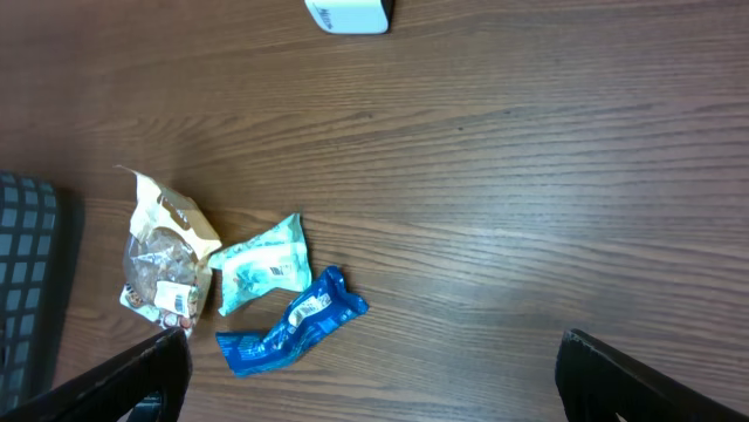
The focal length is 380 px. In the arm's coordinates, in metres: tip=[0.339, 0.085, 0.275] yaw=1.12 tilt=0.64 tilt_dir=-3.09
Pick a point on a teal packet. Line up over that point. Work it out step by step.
Teal packet: at (263, 264)
Going straight down, the gripper lands at: (474, 281)
Error right in the picture ≈ -0.215 m
Error up in the picture ≈ 0.014 m
Picture right, in the arm's axes = (cos(yaw), sin(yaw)) = (cos(1.12), sin(1.12)) = (0.436, 0.900)
Picture up, in the arm's axes = (-sin(yaw), cos(yaw)) = (-0.900, 0.436)
Move = error right · picture right + error up · picture up = -0.215 · (0.436, 0.900) + 0.014 · (-0.900, 0.436) = (-0.106, -0.187) m
New position = tip + move = (0.339, 0.085) + (-0.106, -0.187) = (0.233, -0.102) m
Distance to move = √((-0.106)² + (-0.187)²) = 0.215 m
Lined up before the move (within 0.02 m)? 0.215 ≥ 0.02, so no
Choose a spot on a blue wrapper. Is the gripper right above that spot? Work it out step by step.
Blue wrapper: at (325, 306)
Going straight down, the gripper lands at: (474, 281)
Error right in the picture ≈ -0.143 m
Error up in the picture ≈ -0.027 m
Picture right, in the arm's axes = (cos(yaw), sin(yaw)) = (cos(1.12), sin(1.12)) = (0.436, 0.900)
Picture up, in the arm's axes = (-sin(yaw), cos(yaw)) = (-0.900, 0.436)
Move = error right · picture right + error up · picture up = -0.143 · (0.436, 0.900) + (-0.027) · (-0.900, 0.436) = (-0.038, -0.140) m
New position = tip + move = (0.339, 0.085) + (-0.038, -0.140) = (0.301, -0.055) m
Distance to move = √((-0.038)² + (-0.140)²) = 0.145 m
Lined up (within 0.02 m)? 0.145 ≥ 0.02, so no
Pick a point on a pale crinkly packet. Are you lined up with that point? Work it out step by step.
Pale crinkly packet: at (172, 242)
Going straight down, the gripper lands at: (474, 281)
Error right in the picture ≈ -0.338 m
Error up in the picture ≈ 0.037 m
Picture right, in the arm's axes = (cos(yaw), sin(yaw)) = (cos(1.12), sin(1.12)) = (0.436, 0.900)
Picture up, in the arm's axes = (-sin(yaw), cos(yaw)) = (-0.900, 0.436)
Move = error right · picture right + error up · picture up = -0.338 · (0.436, 0.900) + 0.037 · (-0.900, 0.436) = (-0.181, -0.288) m
New position = tip + move = (0.339, 0.085) + (-0.181, -0.288) = (0.158, -0.203) m
Distance to move = √((-0.181)² + (-0.288)²) = 0.340 m
Lined up (within 0.02 m)? 0.340 ≥ 0.02, so no
